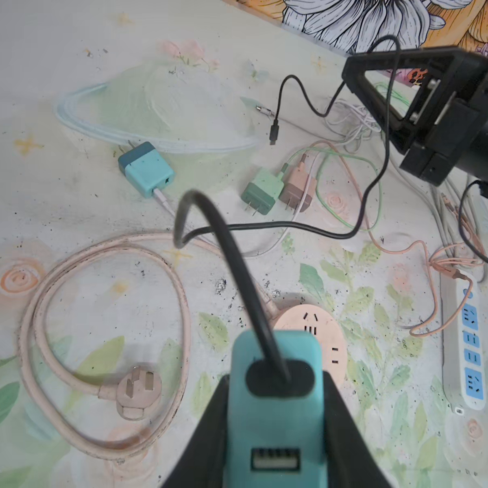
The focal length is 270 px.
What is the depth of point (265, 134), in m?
0.42
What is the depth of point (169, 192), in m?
0.33
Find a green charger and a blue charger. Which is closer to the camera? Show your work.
Green charger: pixel (258, 195), depth ≈ 35.7 cm
Blue charger: pixel (145, 169), depth ≈ 30.2 cm
Comparison: 30.2 < 35.7
Closer: blue charger
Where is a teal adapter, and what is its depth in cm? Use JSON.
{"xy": [275, 423], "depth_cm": 7.1}
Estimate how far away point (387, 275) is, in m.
0.42
